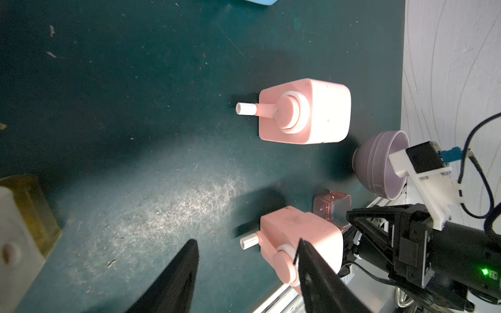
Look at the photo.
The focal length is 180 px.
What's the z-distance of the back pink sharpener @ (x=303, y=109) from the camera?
13.9 cm
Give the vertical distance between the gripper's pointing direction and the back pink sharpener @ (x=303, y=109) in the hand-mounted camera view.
up: 5.4 cm
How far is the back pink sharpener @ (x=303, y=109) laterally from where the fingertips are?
right: 4.4 cm
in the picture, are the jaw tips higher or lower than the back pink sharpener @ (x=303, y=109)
lower
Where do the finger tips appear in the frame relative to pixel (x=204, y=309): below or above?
above
